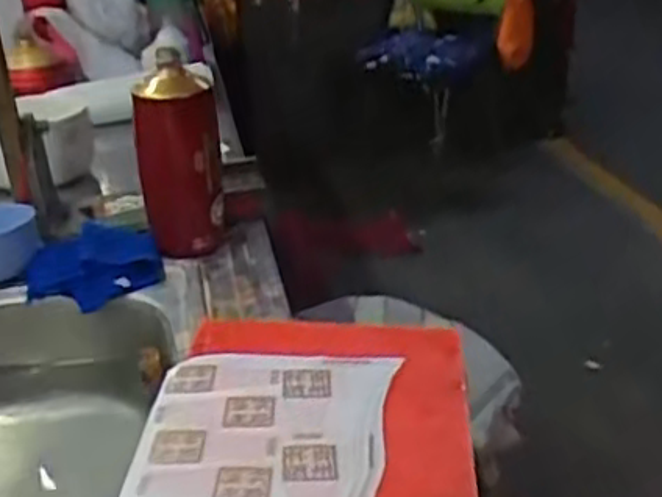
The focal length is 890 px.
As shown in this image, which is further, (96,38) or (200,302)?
(96,38)

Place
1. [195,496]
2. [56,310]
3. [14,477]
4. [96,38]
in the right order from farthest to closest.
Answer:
1. [96,38]
2. [56,310]
3. [14,477]
4. [195,496]

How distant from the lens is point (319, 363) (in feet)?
2.274

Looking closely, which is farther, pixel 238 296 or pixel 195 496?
pixel 238 296

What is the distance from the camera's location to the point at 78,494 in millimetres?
724

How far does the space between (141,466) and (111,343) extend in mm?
301

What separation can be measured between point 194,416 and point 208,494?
0.280 feet

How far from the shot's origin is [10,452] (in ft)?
2.555

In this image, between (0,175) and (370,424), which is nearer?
(370,424)

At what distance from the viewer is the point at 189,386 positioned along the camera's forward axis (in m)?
0.661

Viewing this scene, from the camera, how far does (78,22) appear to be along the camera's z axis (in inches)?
56.79

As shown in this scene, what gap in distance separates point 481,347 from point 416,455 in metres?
0.617

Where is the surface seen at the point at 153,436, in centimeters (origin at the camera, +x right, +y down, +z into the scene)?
(-12.2, 12.9, 60.5)

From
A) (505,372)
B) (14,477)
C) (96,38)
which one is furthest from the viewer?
(96,38)

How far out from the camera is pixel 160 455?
589 mm

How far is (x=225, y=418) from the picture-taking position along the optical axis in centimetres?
62.3

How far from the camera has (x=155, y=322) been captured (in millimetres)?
842

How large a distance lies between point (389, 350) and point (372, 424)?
95 mm

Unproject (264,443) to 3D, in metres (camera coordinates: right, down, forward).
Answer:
(-0.045, 0.131, 0.596)

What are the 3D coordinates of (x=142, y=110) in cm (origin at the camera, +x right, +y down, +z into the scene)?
(-18.0, -13.2, 84.0)

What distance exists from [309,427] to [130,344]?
30.5cm

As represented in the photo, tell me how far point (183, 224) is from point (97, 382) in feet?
0.590

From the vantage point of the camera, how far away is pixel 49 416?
2.660ft
